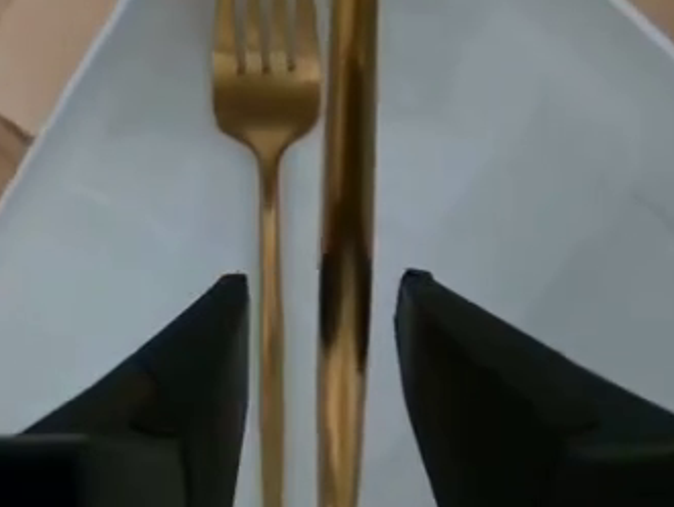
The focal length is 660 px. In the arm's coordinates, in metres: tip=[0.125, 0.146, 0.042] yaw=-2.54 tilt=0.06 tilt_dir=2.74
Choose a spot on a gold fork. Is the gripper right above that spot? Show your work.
Gold fork: at (262, 99)
Where the gripper would land: (305, 170)
Offset right in the picture ≈ -0.011 m
Offset up in the picture ≈ 0.021 m
Picture right, in the arm's axes = (cos(yaw), sin(yaw)) = (cos(-2.54), sin(-2.54)) = (-0.824, -0.566)
Picture up, in the arm's axes = (-sin(yaw), cos(yaw)) = (0.566, -0.824)
Move = offset right × picture right + offset up × picture up = -0.011 × (-0.824, -0.566) + 0.021 × (0.566, -0.824) = (0.021, -0.011) m
New position = tip + move = (0.125, 0.146) + (0.021, -0.011) = (0.146, 0.135) m
Distance to move = √(0.021² + (-0.011)²) = 0.024 m
Lined up (within 0.02 m)? 0.024 ≥ 0.02, so no
